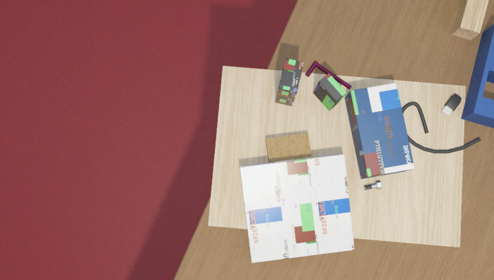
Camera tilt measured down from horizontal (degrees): 82 degrees
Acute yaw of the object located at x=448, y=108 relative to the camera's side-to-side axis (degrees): 52 degrees
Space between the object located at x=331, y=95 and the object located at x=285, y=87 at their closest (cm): 2.8 cm
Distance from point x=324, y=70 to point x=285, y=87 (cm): 12.9 cm
